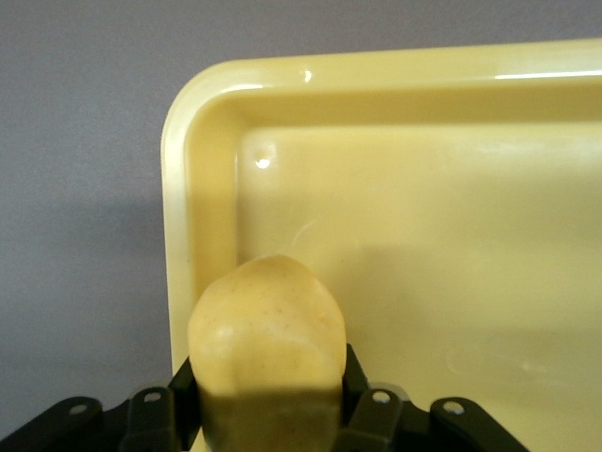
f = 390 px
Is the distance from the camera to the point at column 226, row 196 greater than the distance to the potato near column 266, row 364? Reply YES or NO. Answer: YES
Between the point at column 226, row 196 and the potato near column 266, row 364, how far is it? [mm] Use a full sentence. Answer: From the potato near column 266, row 364 to the point at column 226, row 196 it is 102 mm.
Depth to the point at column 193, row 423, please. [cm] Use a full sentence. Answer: From the viewpoint of this photo, the point at column 193, row 423 is 13.0 cm away.
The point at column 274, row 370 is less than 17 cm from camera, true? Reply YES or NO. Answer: YES
